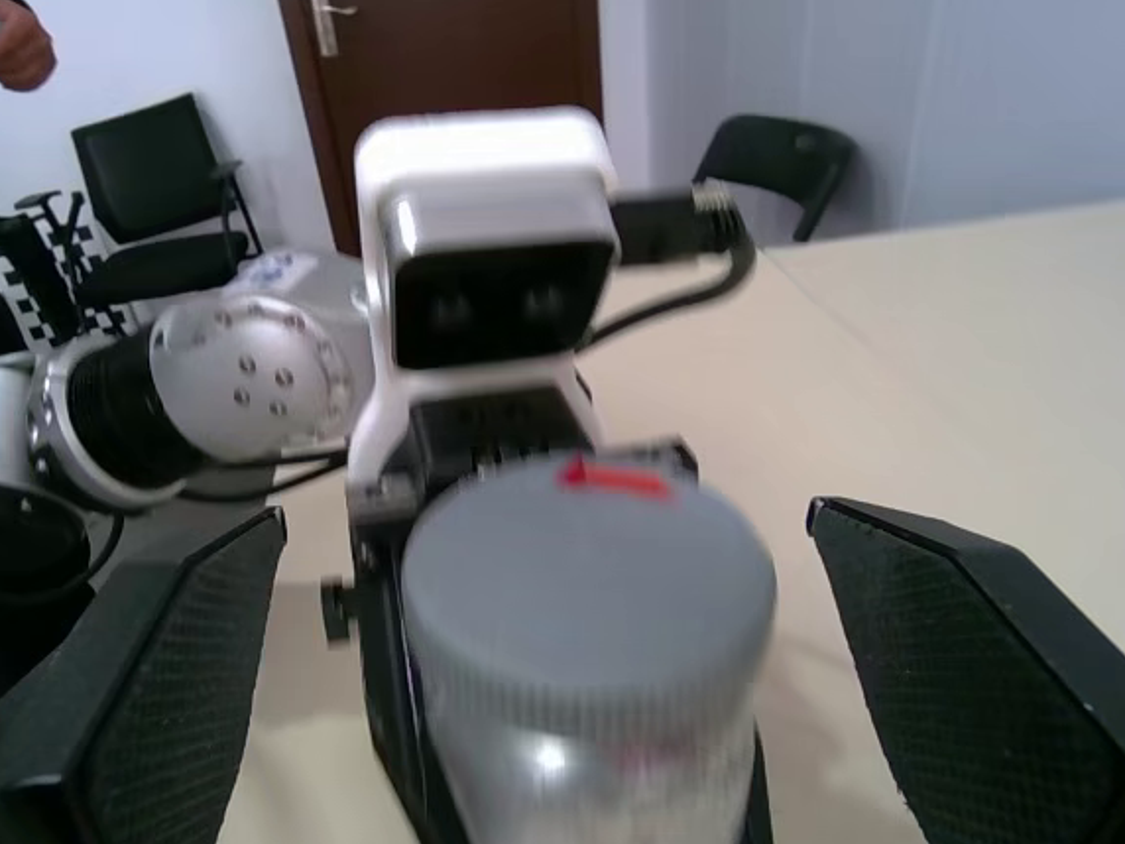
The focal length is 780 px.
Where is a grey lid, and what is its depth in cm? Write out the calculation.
Pixel: (573, 610)
Edge pixels: (404, 572), (769, 623)
Apparent size = √((769 − 404)² + (623 − 572)²) = 369 px
Actual size ≈ 4.5 cm
Distance = focal length × actual size / apparent size = 780 × 4.5 / 369 = 9.5 cm
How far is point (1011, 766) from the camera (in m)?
0.065
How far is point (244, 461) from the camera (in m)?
0.263
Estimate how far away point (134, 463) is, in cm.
26.0
